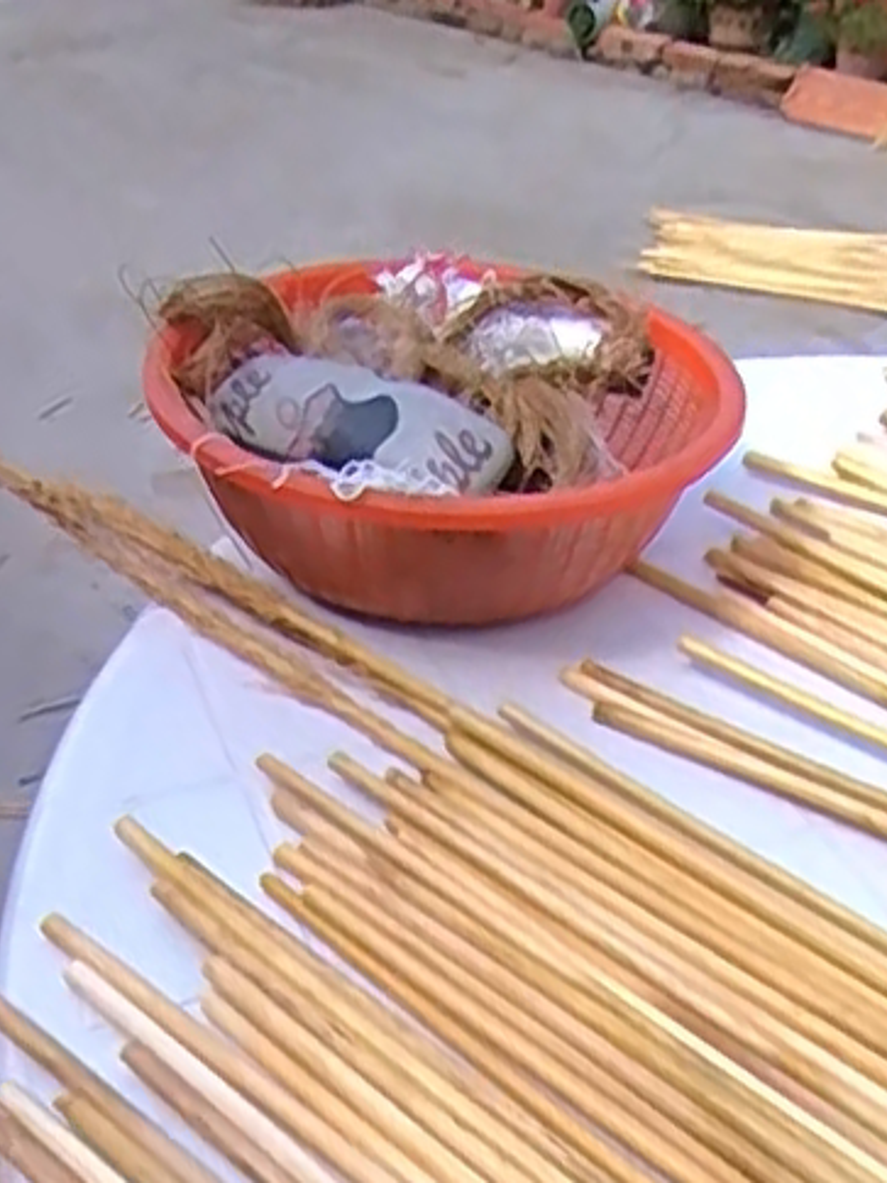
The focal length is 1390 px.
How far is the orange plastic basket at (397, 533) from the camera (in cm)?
62.9
